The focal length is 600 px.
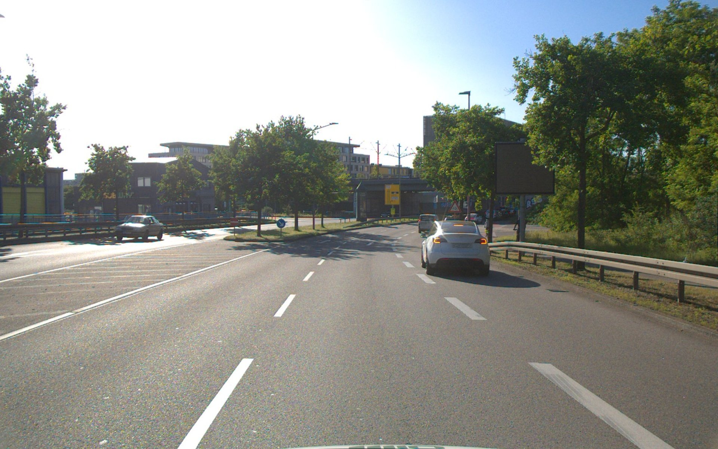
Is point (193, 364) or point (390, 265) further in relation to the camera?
point (390, 265)

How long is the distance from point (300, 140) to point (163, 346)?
4472cm

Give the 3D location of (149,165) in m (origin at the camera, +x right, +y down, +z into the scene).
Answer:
(-25.53, -6.21, 71.41)

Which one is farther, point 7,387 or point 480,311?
point 480,311

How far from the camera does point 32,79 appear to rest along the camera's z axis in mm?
30032

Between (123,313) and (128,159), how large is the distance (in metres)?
34.4

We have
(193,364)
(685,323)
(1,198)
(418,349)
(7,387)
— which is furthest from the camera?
(1,198)

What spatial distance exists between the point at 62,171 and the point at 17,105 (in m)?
32.1

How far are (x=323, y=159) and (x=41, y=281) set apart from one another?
38408 mm

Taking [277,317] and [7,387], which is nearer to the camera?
[7,387]

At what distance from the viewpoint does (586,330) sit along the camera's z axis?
911 cm

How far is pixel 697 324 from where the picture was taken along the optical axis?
29.9 ft

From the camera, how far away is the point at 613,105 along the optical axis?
15944 mm

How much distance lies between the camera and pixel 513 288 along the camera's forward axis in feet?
49.5

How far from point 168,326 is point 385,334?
3.15 metres

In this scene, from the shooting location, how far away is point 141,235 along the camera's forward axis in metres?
35.2

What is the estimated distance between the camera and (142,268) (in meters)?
18.5

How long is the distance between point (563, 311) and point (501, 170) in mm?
15197

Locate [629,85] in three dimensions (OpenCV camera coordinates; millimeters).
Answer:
(7291, -3562, 16625)

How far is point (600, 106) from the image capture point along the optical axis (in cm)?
1526

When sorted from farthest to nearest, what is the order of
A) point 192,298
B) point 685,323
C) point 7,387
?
point 192,298, point 685,323, point 7,387

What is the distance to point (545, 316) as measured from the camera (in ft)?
34.7

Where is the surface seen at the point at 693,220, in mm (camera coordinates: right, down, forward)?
(10585, -9, 19480)
